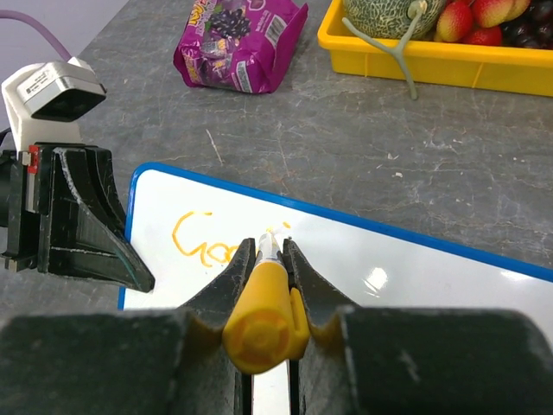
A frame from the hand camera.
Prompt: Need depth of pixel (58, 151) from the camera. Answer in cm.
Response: 23.9

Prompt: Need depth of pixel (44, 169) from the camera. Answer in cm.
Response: 23.7

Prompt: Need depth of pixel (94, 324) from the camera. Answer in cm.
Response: 3.4

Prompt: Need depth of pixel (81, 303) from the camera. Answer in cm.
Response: 38.3

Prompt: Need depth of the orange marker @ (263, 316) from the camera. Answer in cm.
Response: 6.8

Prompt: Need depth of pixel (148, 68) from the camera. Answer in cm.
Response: 54.9

